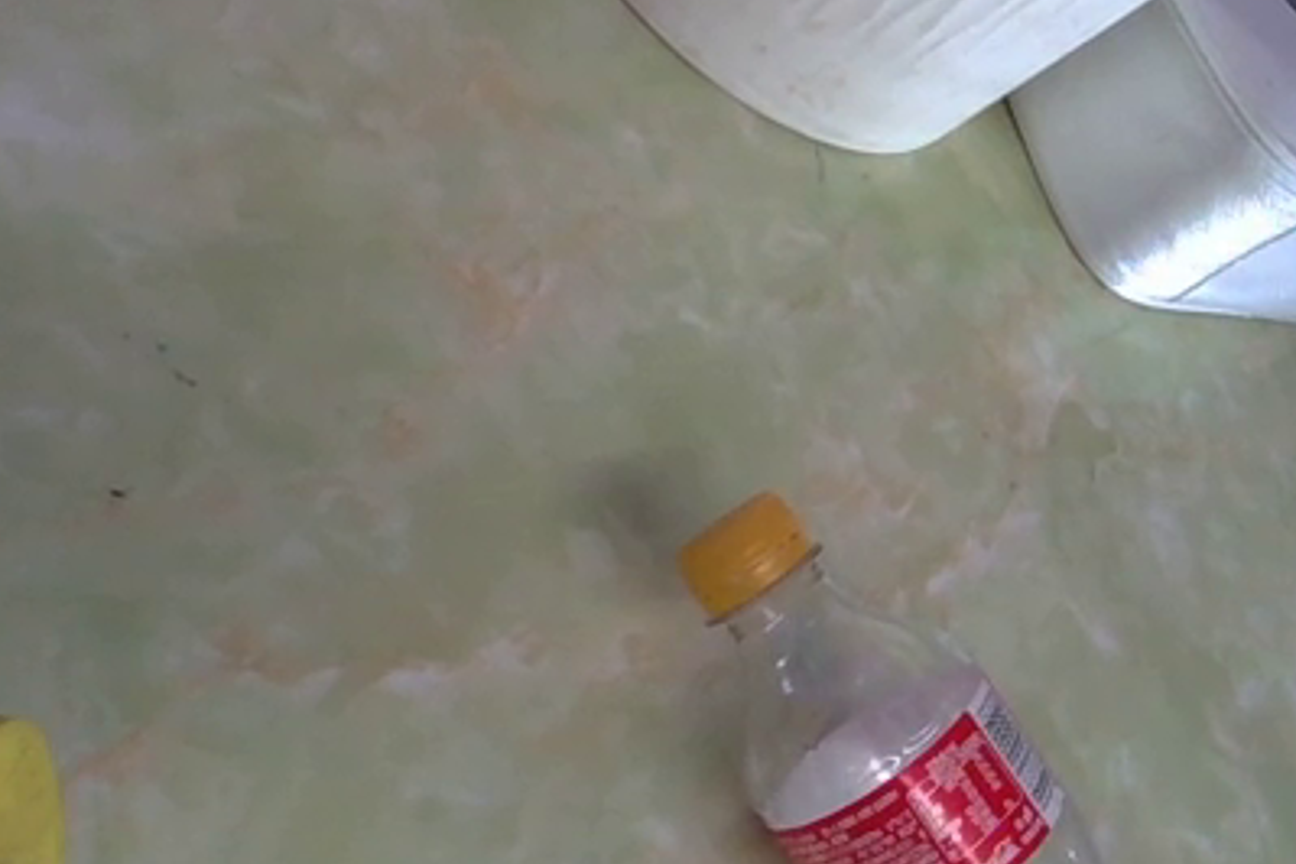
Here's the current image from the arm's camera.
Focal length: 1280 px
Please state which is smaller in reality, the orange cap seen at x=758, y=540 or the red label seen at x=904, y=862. The orange cap
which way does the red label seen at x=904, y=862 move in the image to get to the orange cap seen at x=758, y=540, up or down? Up
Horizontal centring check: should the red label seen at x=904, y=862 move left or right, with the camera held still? Left
